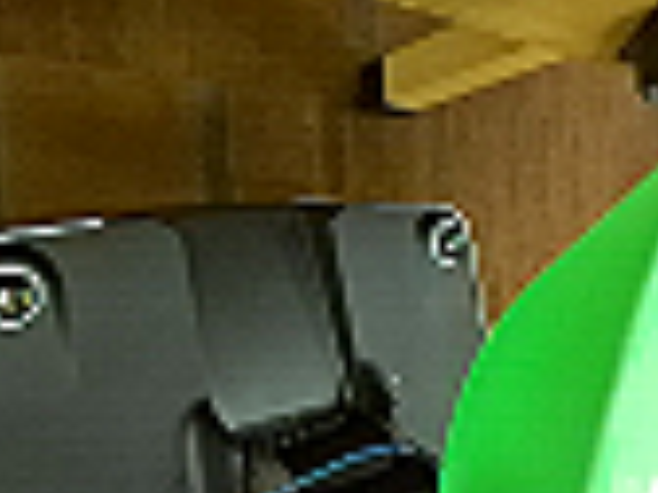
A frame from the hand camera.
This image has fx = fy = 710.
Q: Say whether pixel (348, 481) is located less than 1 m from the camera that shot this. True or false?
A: true
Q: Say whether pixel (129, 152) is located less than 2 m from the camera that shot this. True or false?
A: true
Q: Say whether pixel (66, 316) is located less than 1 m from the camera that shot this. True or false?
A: true
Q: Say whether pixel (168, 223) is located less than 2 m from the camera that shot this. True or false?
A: true
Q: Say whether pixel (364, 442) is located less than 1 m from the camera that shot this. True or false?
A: true
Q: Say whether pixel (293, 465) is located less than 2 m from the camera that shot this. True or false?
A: true
